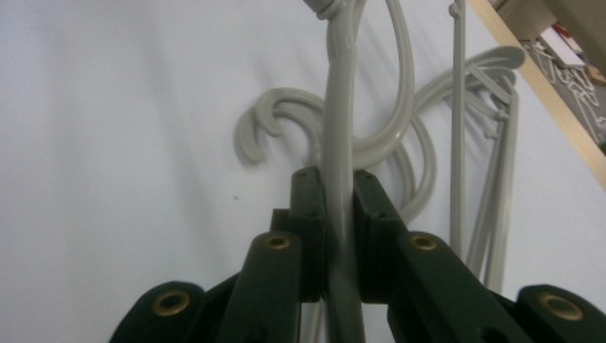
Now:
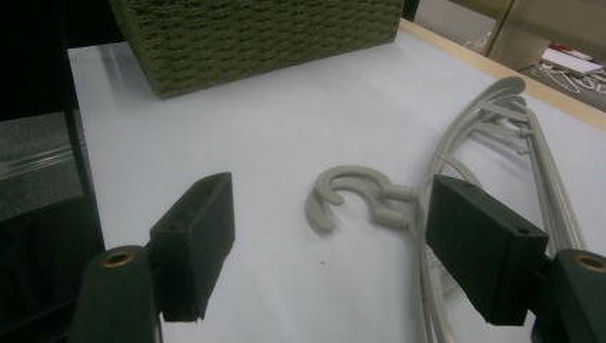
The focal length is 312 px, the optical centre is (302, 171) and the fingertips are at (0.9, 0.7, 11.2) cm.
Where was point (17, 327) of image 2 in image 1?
out of view
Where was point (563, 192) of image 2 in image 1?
[510, 187]
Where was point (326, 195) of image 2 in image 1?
[264, 121]
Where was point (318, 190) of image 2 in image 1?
[256, 112]
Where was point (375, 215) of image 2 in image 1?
[313, 157]
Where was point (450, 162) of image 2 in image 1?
[415, 123]
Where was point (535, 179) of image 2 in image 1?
[489, 168]
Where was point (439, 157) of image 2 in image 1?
[406, 114]
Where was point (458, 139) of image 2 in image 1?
[433, 99]
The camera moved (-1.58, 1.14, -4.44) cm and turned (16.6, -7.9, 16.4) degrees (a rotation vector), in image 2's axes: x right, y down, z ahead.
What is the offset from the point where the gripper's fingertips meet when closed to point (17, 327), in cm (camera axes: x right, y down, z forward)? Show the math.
In image 1: out of view, so can't triangulate
Depth ~ 22.6 cm
Right of the camera = (x - centre x) * depth / focal length = (17 - 302) * 22.6 / 312 = -20.6 cm
Down from the camera = (y - centre y) * depth / focal length = (327 - 171) * 22.6 / 312 = 11.3 cm
Offset = (right, down, depth) - fingertips = (-20.6, 11.3, 22.6) - (0.9, 0.7, 11.2) = (-21.5, 10.6, 11.4) cm
Would closing now pinch that exact spot? no
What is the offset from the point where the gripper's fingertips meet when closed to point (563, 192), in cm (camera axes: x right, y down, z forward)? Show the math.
In image 1: (510, 187)
Lens distortion: small
Corrected for the turn = (510, 187) rotated by (-16.6, 7.9, -16.4) degrees = (596, 211)
Disparity in x = 596 - 563 = 33 px
Pixels from centre = 596 - 302 = 294 px
Depth = (focal length * move right - pixels from centre * move ahead) / disparity = (312 * (-1.58) - 294 * (-4.44)) / 33 = (-492.96 - (-1305.36)) / 33 = 812.4 / 33 = 24.6 cm
Right of the camera ~ 20.8 cm
Down from the camera ~ 1.7 cm
Offset = (right, down, depth) - fingertips = (20.8, 1.7, 24.6) - (0.9, 0.7, 11.2) = (19.9, 1.0, 13.4) cm
Would closing now pinch that exact spot? no
